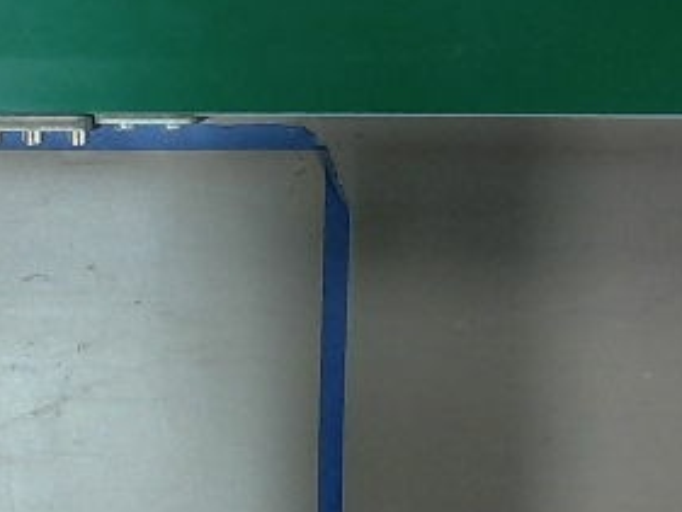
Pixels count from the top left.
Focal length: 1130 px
(1) Which of the two, the spot at column 311, row 304 or the spot at column 129, row 93, is further from the camera?
Solution: the spot at column 311, row 304
(2) which of the spot at column 450, row 367 and the spot at column 103, row 3 does the camera see from farther away
Solution: the spot at column 450, row 367
(3) How far does the spot at column 442, row 217 lie from the point of view of this shot?
Solution: 448 mm
(4) What's the depth to the spot at column 450, row 166?
Solution: 445 mm
(5) From the camera, how far is the spot at column 532, row 394?
Solution: 461 mm
(6) What is the direct line distance between the spot at column 129, row 93 and the spot at column 532, row 394?
Solution: 207 mm
